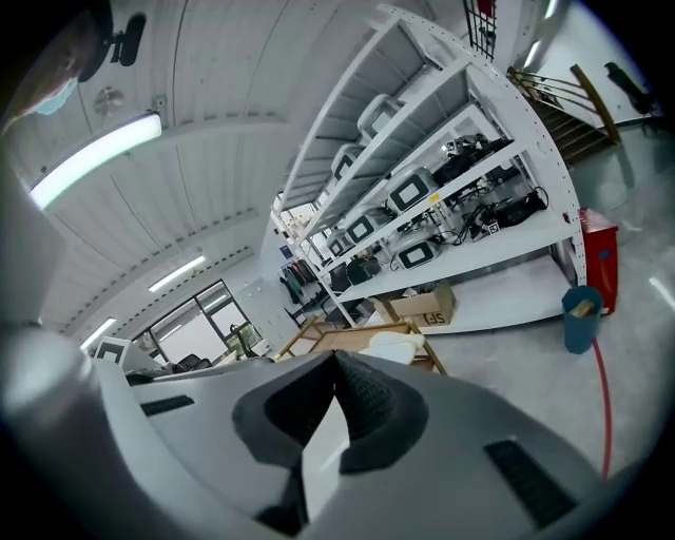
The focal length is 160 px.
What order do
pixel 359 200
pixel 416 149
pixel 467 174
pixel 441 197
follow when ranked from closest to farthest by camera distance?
pixel 467 174, pixel 441 197, pixel 416 149, pixel 359 200

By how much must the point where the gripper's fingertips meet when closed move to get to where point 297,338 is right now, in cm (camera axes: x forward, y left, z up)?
(81.9, 22.6, -33.2)

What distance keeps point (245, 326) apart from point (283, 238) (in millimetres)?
2955

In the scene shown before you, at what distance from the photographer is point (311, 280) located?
479.5 centimetres

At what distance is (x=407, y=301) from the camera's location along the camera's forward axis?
1.14m

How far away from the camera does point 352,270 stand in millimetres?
1756

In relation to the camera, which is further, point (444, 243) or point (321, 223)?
point (321, 223)

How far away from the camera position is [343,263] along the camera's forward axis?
2.15 m

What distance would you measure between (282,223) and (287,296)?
3203mm

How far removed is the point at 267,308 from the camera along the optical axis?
154.70 inches

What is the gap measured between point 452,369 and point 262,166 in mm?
3233

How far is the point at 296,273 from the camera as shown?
461.2 cm

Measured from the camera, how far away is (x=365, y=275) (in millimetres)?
1680

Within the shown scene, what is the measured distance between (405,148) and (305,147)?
74.6 centimetres

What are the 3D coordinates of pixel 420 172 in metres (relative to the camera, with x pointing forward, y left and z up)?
(0.792, -0.502, 0.613)

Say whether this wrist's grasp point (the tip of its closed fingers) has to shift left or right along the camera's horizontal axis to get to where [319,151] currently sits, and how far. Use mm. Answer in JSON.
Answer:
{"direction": "left", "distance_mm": 134}

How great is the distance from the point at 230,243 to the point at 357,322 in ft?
11.22

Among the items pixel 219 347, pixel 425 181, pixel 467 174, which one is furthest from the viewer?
pixel 219 347

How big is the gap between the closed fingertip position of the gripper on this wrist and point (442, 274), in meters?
0.97

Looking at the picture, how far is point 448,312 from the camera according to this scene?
1020mm

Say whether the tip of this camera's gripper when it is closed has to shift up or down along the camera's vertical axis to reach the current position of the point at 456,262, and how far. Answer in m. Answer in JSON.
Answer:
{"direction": "up", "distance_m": 0.131}

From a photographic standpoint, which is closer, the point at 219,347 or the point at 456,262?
the point at 456,262

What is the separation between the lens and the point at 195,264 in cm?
237.7

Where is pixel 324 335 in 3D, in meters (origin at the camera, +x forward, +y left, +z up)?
(1.010, 0.078, -0.400)

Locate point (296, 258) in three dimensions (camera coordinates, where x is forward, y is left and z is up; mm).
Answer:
(5119, 1284, 529)

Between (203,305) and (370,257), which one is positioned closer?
(370,257)

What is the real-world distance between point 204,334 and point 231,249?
2.39 m
